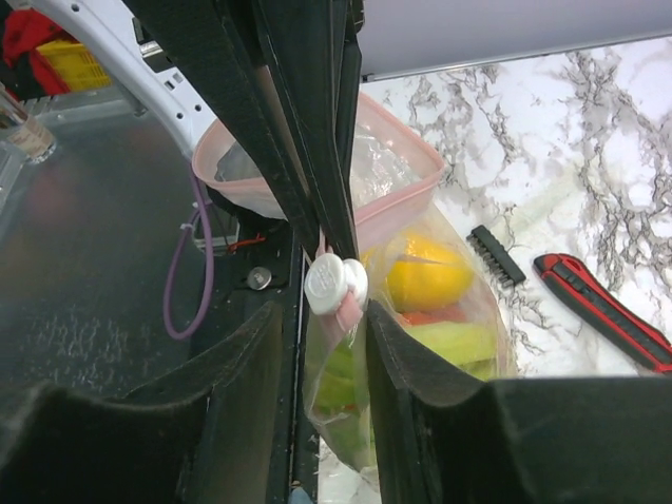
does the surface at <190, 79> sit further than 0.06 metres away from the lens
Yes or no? Yes
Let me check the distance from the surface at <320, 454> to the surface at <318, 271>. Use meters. 0.325 metres
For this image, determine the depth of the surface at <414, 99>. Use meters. 0.589 metres
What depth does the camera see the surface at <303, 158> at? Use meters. 0.111 metres
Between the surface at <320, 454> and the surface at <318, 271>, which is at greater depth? The surface at <320, 454>
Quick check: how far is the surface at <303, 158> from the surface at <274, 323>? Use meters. 0.046 metres
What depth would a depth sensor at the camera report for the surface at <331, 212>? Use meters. 0.117 metres
